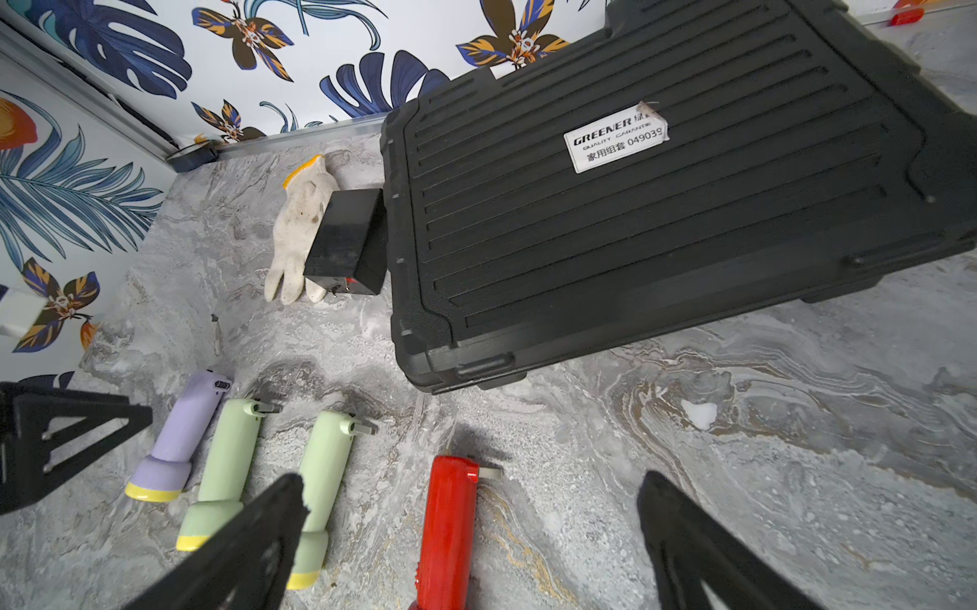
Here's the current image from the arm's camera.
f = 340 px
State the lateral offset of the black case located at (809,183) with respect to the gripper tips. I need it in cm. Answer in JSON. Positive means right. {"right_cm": 19.3}
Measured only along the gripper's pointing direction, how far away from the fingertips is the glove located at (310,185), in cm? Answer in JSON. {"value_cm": 39.5}
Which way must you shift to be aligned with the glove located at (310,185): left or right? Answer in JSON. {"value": "left"}
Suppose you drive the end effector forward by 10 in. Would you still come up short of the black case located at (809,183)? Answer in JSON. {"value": false}
